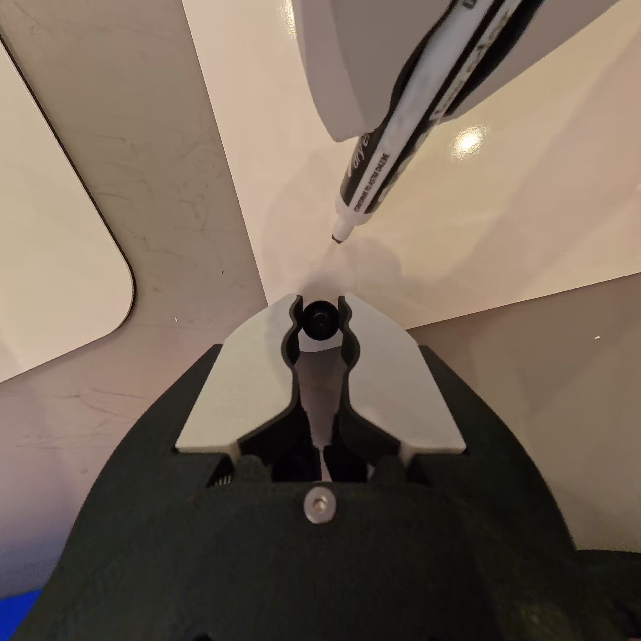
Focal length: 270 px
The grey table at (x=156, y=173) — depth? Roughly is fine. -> 135 mm
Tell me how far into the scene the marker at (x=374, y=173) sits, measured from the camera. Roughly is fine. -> 83 mm
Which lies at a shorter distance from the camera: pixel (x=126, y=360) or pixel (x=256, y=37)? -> pixel (x=256, y=37)
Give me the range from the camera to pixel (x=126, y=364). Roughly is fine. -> 152 mm
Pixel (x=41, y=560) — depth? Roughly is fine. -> 171 mm
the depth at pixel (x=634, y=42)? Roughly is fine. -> 131 mm
